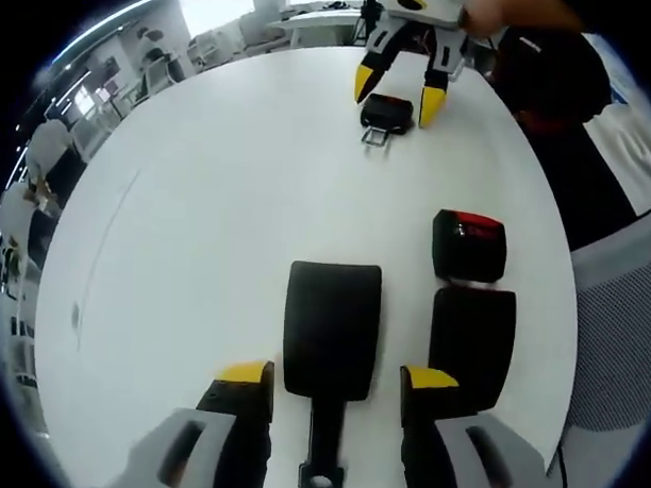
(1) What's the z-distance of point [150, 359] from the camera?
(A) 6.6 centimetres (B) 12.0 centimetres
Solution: B
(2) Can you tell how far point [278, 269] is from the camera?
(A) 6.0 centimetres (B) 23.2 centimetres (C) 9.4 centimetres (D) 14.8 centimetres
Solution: D
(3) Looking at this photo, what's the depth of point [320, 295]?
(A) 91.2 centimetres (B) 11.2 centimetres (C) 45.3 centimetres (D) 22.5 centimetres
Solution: B
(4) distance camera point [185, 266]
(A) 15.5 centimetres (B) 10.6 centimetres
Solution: A
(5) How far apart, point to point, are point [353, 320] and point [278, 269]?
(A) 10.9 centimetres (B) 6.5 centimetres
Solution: B
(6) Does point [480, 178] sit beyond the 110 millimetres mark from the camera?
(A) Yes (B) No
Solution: A
